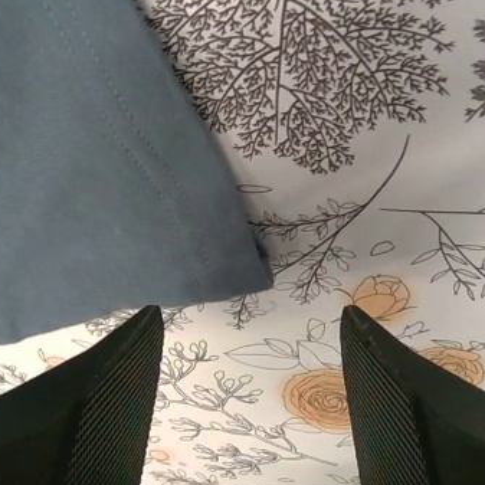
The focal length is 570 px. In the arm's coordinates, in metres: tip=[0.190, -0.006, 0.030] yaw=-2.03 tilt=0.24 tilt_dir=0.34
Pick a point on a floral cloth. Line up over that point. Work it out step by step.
Floral cloth: at (451, 88)
Spot straight below the gripper: (264, 262)
Gap right in the image ≈ 0.042 m
Gap up in the image ≈ 0.058 m
Image right, in the arm's axes = (cos(yaw), sin(yaw)) = (cos(-2.03), sin(-2.03)) = (-0.443, -0.896)
Image up, in the arm's axes = (-sin(yaw), cos(yaw)) = (0.896, -0.443)
Move = gap right × image right + gap up × image up = 0.042 × (-0.443, -0.896) + 0.058 × (0.896, -0.443) = (0.033, -0.063) m
New position = tip + move = (0.190, -0.006) + (0.033, -0.063) = (0.223, -0.069) m
Length of the move = √(0.033² + (-0.063)²) = 0.071 m
Lined up already (within 0.02 m)? 0.071 ≥ 0.02, so no
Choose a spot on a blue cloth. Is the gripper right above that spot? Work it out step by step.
Blue cloth: at (13, 174)
Spot straight below the gripper: (264, 262)
Gap right in the image ≈ -0.072 m
Gap up in the image ≈ 0.022 m
Image right, in the arm's axes = (cos(yaw), sin(yaw)) = (cos(-2.03), sin(-2.03)) = (-0.443, -0.896)
Image up, in the arm's axes = (-sin(yaw), cos(yaw)) = (0.896, -0.443)
Move = gap right × image right + gap up × image up = -0.072 × (-0.443, -0.896) + 0.022 × (0.896, -0.443) = (0.052, 0.055) m
New position = tip + move = (0.190, -0.006) + (0.052, 0.055) = (0.242, 0.049) m
Length of the move = √(0.052² + 0.055²) = 0.076 m
Lined up (within 0.02 m)? 0.076 ≥ 0.02, so no
